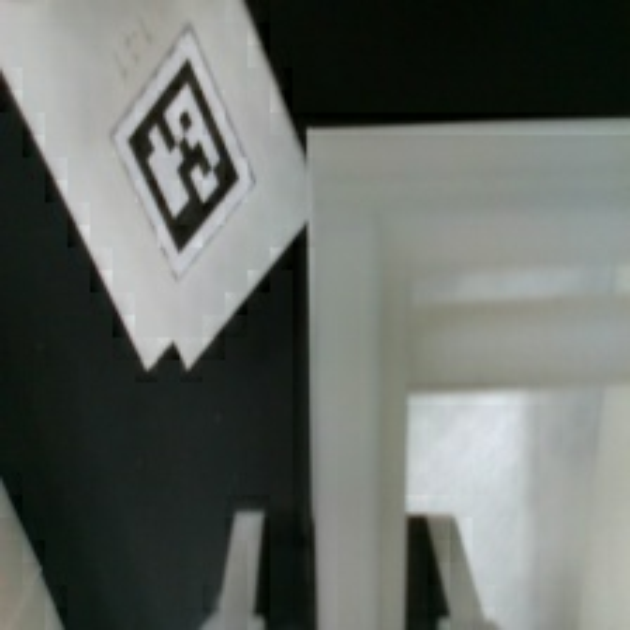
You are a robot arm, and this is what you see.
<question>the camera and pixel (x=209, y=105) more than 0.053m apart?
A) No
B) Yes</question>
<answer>B</answer>
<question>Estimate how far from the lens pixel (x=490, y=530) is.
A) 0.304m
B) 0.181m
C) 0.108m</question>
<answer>C</answer>
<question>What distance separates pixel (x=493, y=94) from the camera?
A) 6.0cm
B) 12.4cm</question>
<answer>B</answer>
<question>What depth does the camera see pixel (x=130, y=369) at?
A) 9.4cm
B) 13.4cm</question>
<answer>B</answer>
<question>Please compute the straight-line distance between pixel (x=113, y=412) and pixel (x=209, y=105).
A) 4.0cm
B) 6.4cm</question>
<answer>B</answer>
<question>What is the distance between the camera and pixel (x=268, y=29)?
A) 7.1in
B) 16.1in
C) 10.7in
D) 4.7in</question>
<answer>D</answer>
